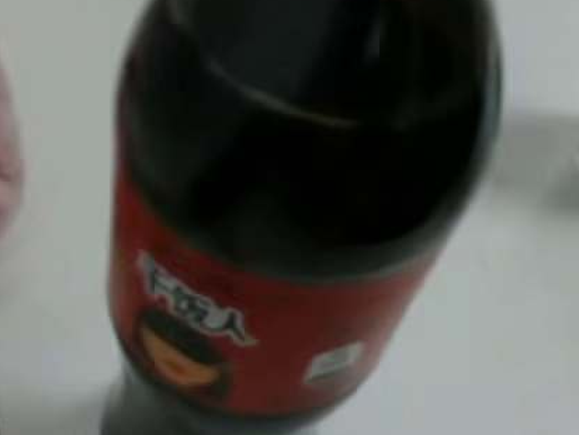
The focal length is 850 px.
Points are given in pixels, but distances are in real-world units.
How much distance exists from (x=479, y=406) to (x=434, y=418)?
0.064 ft

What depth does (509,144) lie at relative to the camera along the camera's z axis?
1.335 feet

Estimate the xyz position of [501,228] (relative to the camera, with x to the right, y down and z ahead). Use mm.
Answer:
(90, 5, 374)

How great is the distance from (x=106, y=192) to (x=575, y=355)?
0.20 m

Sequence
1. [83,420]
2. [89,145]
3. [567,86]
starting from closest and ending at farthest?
1. [83,420]
2. [89,145]
3. [567,86]

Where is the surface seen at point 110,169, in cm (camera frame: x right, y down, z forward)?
(-7.3, -1.9, 34.6)

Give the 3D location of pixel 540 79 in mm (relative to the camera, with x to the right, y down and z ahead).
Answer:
(126, -70, 439)

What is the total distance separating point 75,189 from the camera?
13.18 inches

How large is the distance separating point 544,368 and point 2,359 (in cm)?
20.0

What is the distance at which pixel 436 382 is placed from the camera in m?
0.32

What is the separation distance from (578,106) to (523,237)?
9.7 centimetres

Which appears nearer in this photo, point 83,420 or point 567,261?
point 83,420

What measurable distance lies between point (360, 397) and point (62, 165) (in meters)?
0.15

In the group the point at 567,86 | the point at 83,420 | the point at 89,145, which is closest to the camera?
the point at 83,420

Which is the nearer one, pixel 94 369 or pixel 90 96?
pixel 94 369

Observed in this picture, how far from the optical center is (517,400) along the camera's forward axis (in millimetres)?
325

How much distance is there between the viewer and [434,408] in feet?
1.03

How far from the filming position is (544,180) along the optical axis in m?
0.40

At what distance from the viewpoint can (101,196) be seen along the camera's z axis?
0.34 meters

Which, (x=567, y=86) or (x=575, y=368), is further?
(x=567, y=86)

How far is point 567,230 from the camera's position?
0.38 m

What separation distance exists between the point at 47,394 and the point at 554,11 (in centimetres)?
34.1

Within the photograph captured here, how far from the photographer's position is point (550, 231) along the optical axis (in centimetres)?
38.1
